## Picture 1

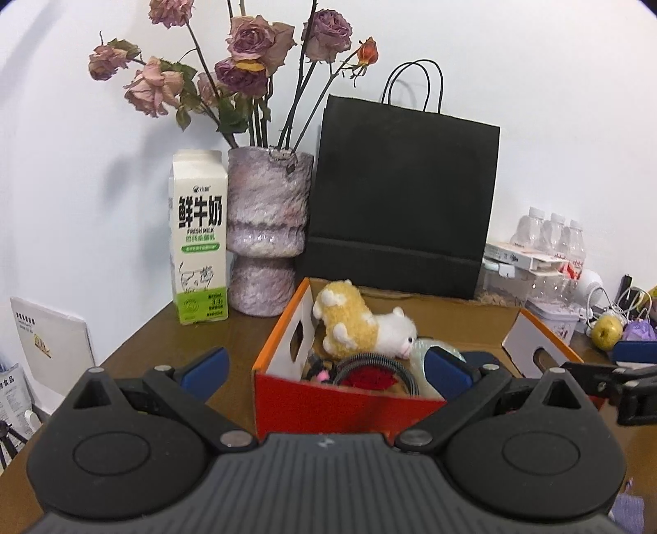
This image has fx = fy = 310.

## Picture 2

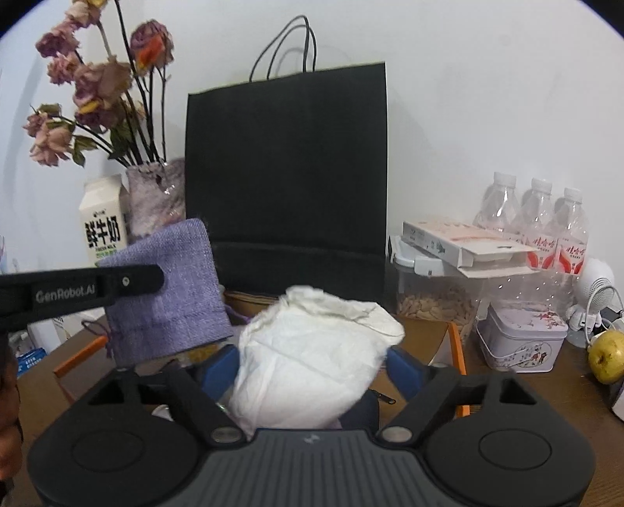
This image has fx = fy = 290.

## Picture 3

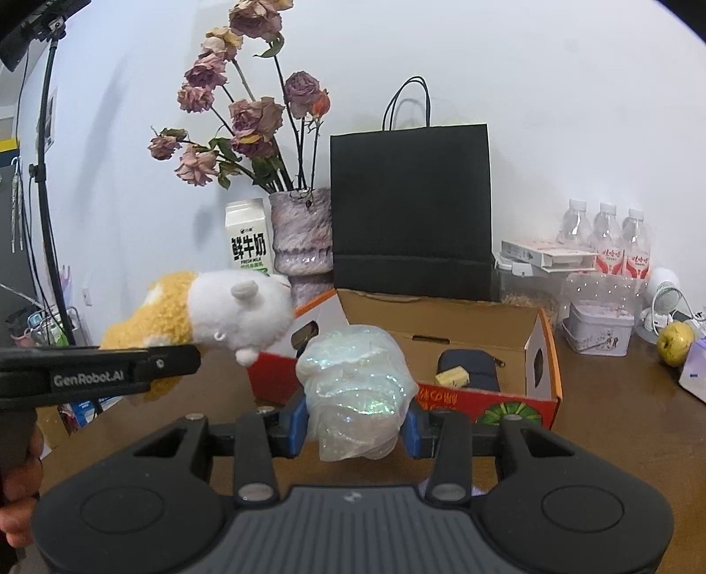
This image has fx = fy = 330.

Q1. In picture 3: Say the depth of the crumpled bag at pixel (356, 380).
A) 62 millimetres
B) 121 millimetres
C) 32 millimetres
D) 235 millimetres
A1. B)

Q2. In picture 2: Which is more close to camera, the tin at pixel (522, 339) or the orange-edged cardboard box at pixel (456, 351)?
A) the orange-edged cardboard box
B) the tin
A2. A)

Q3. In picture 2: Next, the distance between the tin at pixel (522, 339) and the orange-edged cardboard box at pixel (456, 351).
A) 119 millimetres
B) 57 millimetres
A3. A)

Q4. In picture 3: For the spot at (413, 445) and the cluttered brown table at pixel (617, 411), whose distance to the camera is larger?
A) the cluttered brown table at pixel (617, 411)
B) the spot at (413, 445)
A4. A)

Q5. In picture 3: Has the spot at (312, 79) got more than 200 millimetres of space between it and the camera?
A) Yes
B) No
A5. A)

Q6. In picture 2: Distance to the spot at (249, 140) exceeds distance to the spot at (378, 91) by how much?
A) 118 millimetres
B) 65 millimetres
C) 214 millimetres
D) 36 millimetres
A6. B)

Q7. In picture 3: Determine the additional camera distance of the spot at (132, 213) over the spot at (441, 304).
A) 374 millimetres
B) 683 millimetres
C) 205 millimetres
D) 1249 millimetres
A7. A)

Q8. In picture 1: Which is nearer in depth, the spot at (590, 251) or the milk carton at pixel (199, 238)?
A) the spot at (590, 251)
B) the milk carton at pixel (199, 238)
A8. B)

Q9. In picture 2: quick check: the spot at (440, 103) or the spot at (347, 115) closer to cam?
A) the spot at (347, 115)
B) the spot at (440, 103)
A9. A)

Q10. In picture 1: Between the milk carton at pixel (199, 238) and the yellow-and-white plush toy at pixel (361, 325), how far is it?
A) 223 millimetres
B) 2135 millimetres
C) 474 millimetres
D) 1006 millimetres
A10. A)

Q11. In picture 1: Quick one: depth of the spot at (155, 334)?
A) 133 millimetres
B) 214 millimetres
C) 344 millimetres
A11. C)

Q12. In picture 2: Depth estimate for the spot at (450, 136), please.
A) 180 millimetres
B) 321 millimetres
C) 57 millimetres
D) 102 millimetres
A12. B)

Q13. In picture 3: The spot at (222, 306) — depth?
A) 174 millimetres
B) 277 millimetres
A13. A)

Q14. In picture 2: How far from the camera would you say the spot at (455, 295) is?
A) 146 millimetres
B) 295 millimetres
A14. B)

